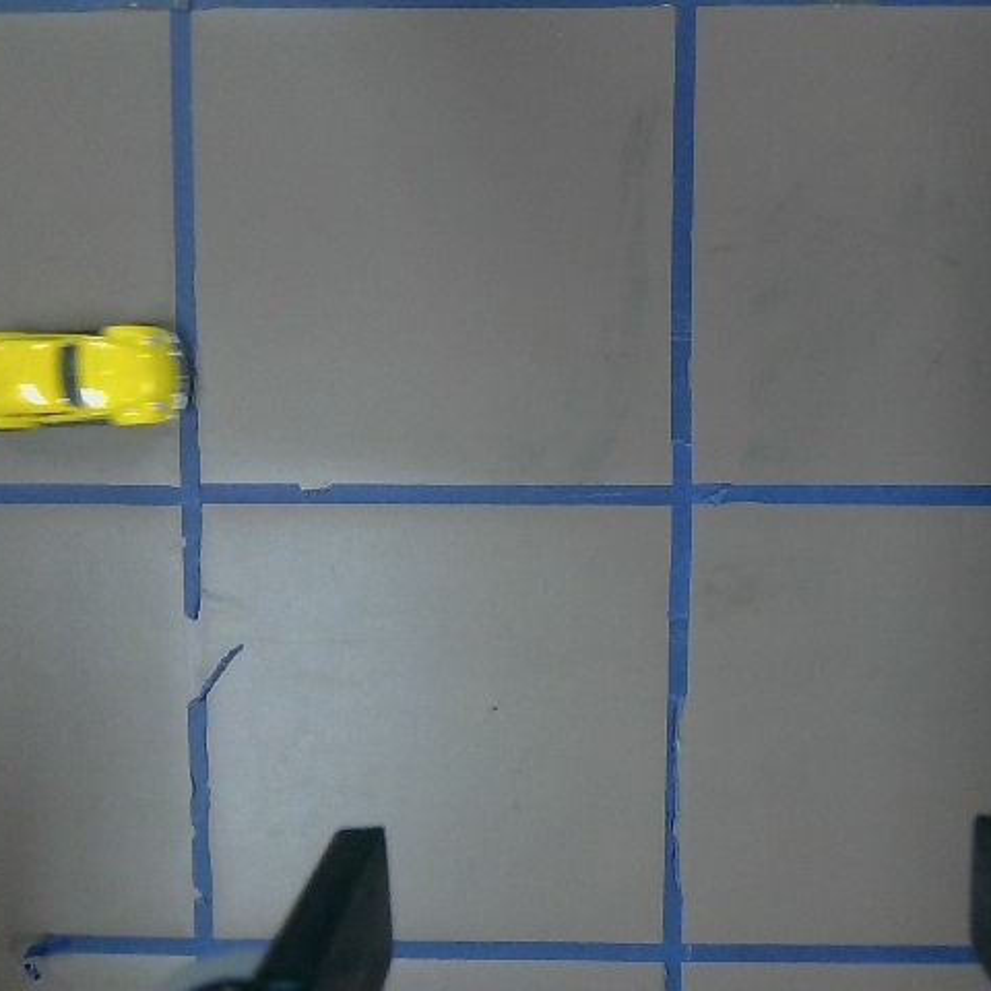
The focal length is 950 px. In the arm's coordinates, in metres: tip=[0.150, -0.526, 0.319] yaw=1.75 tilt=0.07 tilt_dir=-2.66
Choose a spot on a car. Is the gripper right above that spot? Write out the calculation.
Car: pixel (13, 380)
Going straight down, the gripper lands at: (643, 592)
Error right in the image ≈ -0.300 m
Error up in the image ≈ 0.109 m
Image right, in the arm's axes = (cos(yaw), sin(yaw)) = (cos(1.75), sin(1.75)) = (-0.178, 0.984)
Image up, in the arm's axes = (-sin(yaw), cos(yaw)) = (-0.984, -0.178)
Move = error right · image right + error up · image up = -0.300 · (-0.178, 0.984) + 0.109 · (-0.984, -0.178) = (-0.054, -0.315) m
New position = tip + move = (0.150, -0.526) + (-0.054, -0.315) = (0.096, -0.841) m
Length of the move = √((-0.054)² + (-0.315)²) = 0.320 m
Lined up (within 0.02 m)? 0.320 ≥ 0.02, so no
